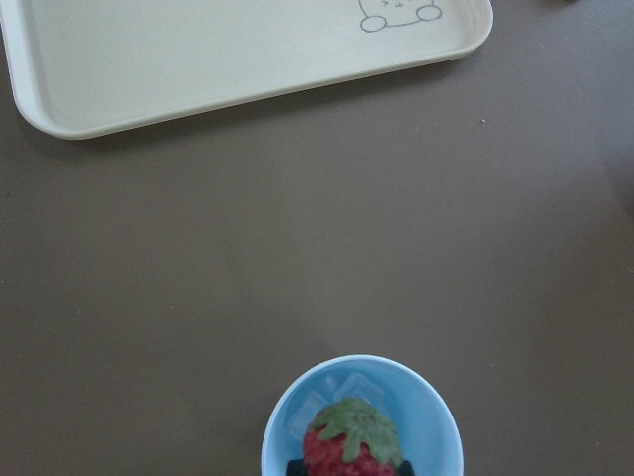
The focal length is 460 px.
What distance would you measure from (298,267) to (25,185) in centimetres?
16.5

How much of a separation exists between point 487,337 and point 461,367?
0.080 ft

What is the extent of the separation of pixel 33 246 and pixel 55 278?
23 mm

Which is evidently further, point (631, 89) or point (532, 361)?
point (631, 89)

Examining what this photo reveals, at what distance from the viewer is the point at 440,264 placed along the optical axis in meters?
0.280

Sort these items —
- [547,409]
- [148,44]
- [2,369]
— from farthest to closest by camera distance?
1. [148,44]
2. [547,409]
3. [2,369]

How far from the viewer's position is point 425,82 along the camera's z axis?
12.10 inches

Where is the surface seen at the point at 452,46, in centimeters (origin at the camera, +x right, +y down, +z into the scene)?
(9.2, -13.2, 31.3)

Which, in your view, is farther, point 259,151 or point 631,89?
point 631,89

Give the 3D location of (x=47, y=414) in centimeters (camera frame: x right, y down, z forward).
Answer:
(-14.1, 9.1, 24.0)

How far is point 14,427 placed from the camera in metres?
0.237

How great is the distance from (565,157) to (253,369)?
0.794 feet

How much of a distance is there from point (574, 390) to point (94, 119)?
327 millimetres

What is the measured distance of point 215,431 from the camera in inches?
9.68

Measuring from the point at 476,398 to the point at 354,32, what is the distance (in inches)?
9.58

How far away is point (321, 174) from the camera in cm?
28.6

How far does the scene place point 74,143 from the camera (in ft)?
0.900

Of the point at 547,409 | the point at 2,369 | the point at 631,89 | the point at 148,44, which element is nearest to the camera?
the point at 2,369

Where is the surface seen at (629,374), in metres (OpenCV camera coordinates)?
(0.188, 0.081, 0.276)

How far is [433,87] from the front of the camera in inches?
12.09

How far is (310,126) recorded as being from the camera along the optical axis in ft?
0.958

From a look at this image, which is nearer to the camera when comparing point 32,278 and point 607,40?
point 32,278

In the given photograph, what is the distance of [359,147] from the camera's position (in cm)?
29.2
